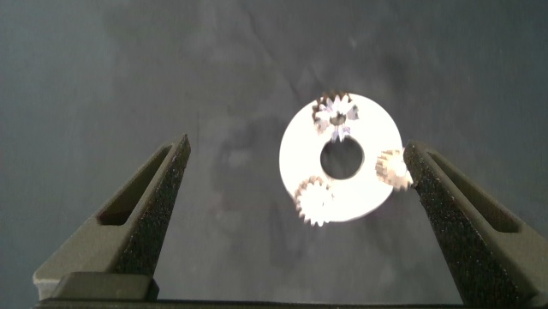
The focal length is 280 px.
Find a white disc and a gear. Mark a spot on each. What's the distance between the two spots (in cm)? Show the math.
White disc: pixel (362, 192), depth ≈ 31.0 cm
Gear: pixel (392, 172), depth ≈ 27.8 cm
Difference in the image plane ≈ 3.1 cm
Depth difference = 31.0 - 27.8 = 3.2 cm
Total distance = sqrt(difference in the image plane^2 + depth difference^2) = sqrt(3.1^2 + 3.2^2) = 4.5 cm
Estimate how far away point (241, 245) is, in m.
0.31
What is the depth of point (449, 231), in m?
0.09
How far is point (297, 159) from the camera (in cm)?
30.0
